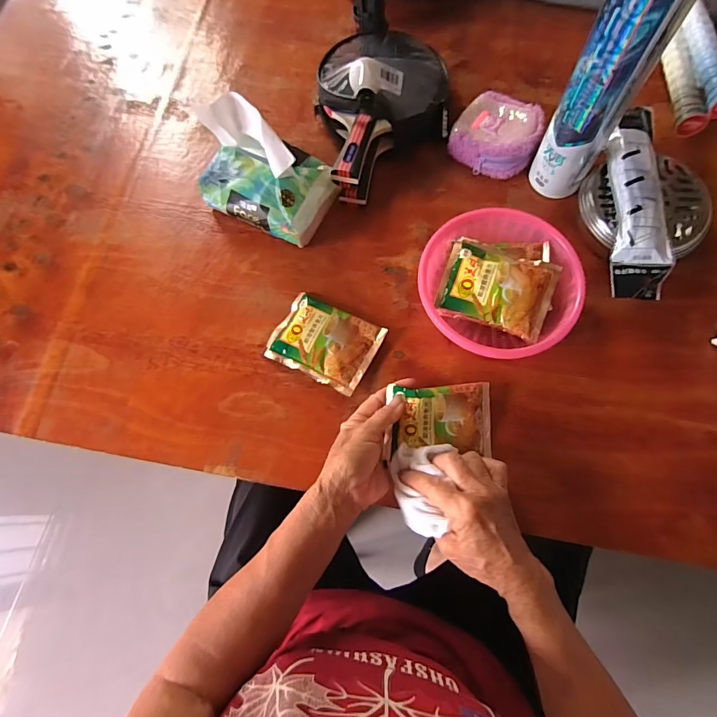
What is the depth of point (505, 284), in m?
0.421
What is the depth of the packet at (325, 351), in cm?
45.7
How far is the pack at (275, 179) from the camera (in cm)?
46.0
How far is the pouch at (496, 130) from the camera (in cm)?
51.9
